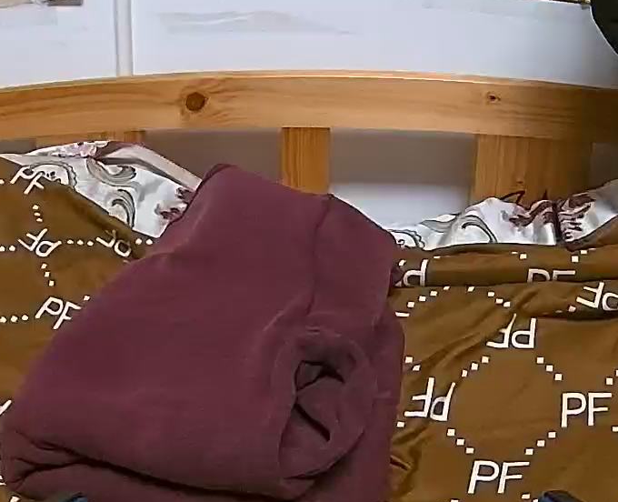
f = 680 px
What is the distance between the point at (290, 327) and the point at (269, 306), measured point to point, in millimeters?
That's roughly 32 mm.
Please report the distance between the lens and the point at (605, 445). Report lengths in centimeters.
The camera is 37.1 cm from the point at (605, 445).
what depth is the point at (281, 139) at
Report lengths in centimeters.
I'd say 68.2 cm.
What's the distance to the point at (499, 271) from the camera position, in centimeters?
It's 47.2 cm away.
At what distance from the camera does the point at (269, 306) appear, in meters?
Depth: 0.425 m.
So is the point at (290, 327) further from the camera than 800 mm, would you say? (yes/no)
No.
